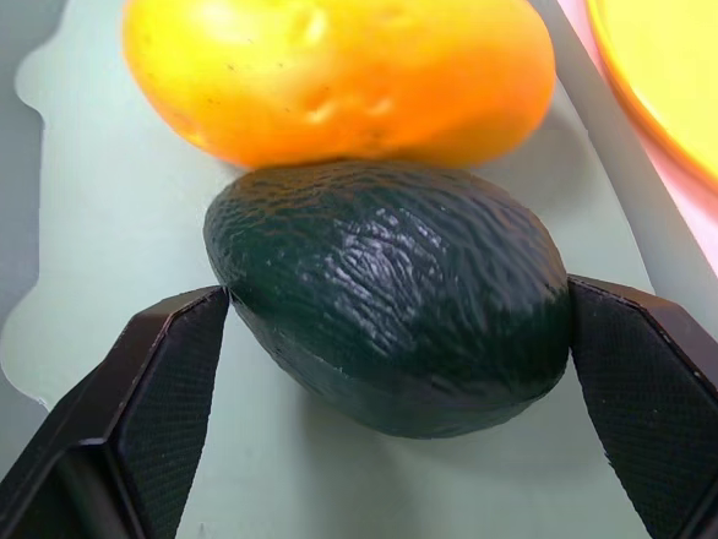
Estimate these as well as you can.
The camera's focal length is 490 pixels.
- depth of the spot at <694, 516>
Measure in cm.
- ~6.4 cm
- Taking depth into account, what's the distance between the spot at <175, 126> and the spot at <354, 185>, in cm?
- ~5.2 cm
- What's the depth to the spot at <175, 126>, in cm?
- ~11.2 cm
